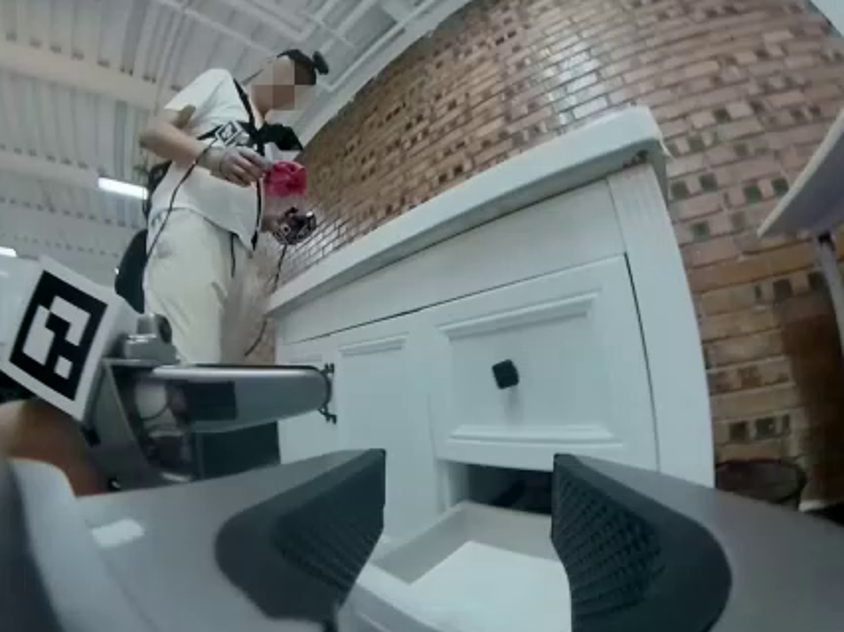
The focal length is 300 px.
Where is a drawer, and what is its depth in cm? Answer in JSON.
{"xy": [536, 368], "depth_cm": 33.3}
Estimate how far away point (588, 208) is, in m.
0.312
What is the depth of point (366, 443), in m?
0.504
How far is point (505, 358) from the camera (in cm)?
35.9
